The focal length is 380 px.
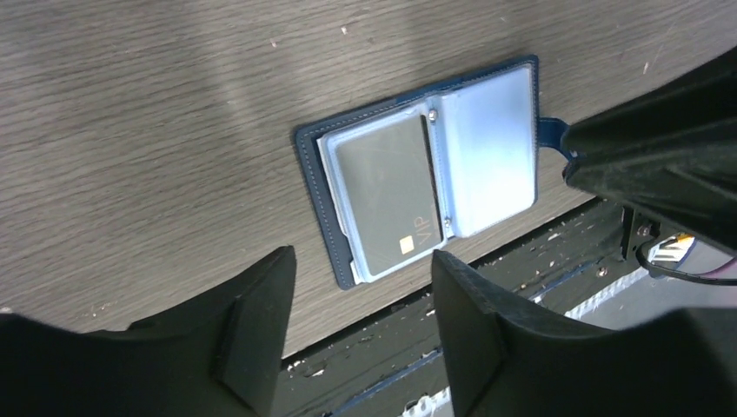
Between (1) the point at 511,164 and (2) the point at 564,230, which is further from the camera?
(2) the point at 564,230

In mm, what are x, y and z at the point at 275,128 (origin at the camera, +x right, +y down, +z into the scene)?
(-45, -39, 180)

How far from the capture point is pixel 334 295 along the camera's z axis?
0.234 m

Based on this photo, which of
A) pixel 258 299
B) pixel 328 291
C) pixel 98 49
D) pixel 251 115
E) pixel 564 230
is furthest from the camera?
pixel 564 230

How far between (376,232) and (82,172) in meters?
0.141

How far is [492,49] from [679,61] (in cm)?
20.0

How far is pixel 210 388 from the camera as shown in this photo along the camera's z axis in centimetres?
6.9

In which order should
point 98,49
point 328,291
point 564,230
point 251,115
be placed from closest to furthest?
point 98,49, point 251,115, point 328,291, point 564,230

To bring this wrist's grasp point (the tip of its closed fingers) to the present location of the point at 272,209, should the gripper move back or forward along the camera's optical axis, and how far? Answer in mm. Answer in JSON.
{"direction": "forward", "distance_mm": 46}

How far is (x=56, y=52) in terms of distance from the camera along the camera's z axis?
0.136m

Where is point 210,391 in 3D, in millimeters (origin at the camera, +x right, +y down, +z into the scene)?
(-29, 34, 69)

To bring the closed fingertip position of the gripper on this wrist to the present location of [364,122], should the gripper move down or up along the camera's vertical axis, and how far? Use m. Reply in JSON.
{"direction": "up", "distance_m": 0.063}

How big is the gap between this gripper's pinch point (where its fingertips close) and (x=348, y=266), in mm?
77

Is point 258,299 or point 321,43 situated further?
point 321,43

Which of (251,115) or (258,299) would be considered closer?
(258,299)

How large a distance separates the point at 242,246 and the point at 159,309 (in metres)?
0.051

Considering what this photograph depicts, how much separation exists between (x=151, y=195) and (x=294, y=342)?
122mm

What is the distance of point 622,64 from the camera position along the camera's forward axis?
0.274 meters

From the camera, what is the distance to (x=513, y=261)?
30.1 cm

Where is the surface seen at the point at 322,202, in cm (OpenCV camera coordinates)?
(-2.4, -0.4, 20.2)

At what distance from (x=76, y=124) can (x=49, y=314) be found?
87 millimetres

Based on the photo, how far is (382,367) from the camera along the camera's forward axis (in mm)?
277

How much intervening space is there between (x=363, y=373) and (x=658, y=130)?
9.00 inches

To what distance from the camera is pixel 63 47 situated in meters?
0.137

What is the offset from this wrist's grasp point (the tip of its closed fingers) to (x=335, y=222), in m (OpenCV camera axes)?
(-0.015, -0.011, 0.060)

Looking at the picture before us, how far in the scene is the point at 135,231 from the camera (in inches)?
6.68

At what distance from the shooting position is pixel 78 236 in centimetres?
16.0
